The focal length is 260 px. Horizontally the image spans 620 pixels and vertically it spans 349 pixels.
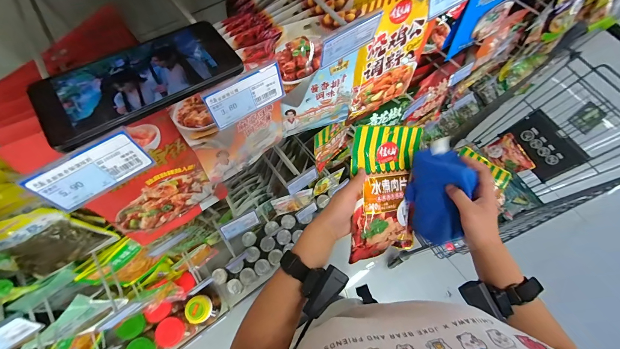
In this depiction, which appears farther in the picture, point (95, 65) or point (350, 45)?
point (350, 45)

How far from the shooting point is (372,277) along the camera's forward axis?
4.673 ft

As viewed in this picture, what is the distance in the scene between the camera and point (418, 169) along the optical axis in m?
0.446

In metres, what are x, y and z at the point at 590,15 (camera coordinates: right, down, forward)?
(1.359, -0.770, 1.273)

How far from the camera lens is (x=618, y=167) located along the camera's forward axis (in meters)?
0.870

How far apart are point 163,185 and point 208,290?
0.831m

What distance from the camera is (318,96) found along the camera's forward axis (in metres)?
0.433

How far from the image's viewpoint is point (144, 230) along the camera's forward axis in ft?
1.339

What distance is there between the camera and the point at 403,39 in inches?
17.77

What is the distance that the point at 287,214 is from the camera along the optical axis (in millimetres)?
1199

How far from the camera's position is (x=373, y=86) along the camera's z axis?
504 mm

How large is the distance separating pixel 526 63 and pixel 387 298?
5.837 ft

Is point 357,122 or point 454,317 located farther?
point 357,122

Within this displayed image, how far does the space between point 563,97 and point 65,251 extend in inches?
102.89

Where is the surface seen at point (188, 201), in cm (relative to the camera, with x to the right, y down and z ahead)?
(-19.4, 4.3, 41.7)

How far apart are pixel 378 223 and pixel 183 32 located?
0.368m

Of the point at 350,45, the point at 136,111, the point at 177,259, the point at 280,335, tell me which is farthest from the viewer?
the point at 177,259

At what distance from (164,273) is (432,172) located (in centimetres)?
93.7

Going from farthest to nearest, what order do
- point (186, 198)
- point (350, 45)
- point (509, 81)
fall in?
point (509, 81)
point (186, 198)
point (350, 45)

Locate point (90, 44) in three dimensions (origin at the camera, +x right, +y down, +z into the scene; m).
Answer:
(-0.260, -0.154, 0.311)

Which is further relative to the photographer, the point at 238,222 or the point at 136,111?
the point at 238,222

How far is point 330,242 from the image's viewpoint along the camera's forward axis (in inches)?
15.49

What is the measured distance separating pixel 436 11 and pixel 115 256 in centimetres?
83.6
